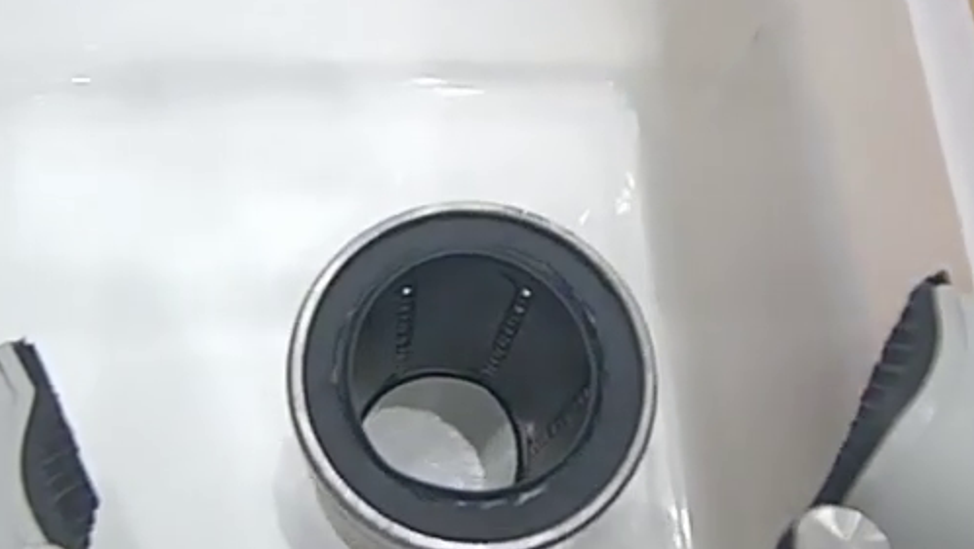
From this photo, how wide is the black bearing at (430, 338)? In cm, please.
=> 4.9 cm.
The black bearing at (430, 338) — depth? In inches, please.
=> 6.0 in.
